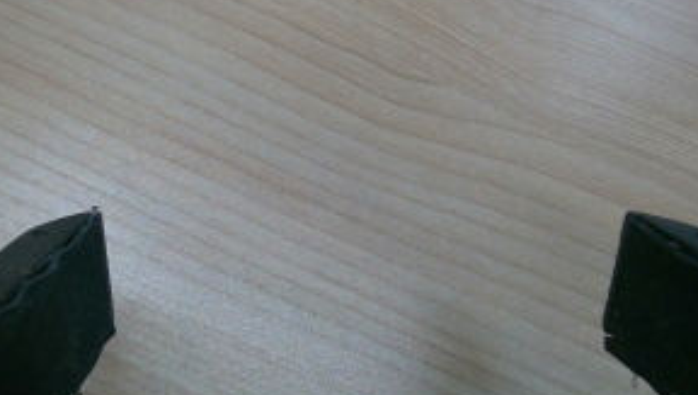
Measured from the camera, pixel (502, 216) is 5.8 inches away.
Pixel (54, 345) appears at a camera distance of 2.7 inches.
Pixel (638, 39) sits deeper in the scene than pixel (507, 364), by 2.3 inches.
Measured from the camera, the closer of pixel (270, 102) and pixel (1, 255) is pixel (1, 255).
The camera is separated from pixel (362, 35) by 6.4 inches.
